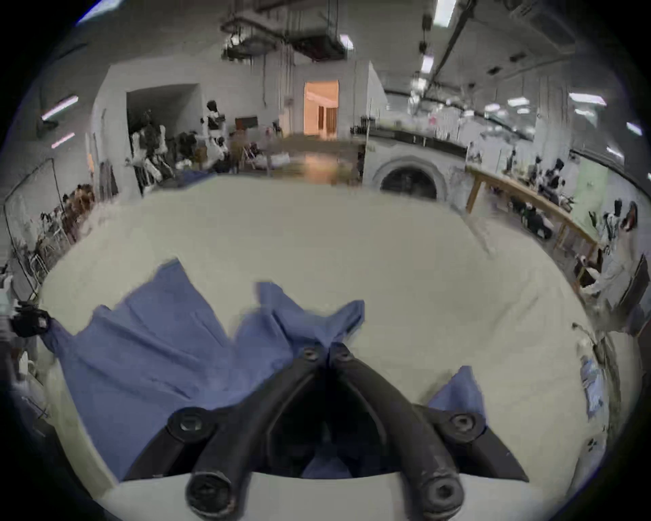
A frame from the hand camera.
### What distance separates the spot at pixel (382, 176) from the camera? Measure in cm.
104.3 centimeters

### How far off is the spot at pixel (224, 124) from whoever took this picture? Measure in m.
2.765 meters

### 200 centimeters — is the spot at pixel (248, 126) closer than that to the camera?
No

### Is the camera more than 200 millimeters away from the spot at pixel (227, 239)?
Yes

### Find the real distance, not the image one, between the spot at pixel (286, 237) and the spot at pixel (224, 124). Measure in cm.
393.2 centimeters

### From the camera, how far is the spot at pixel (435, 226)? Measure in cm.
48.6 centimeters

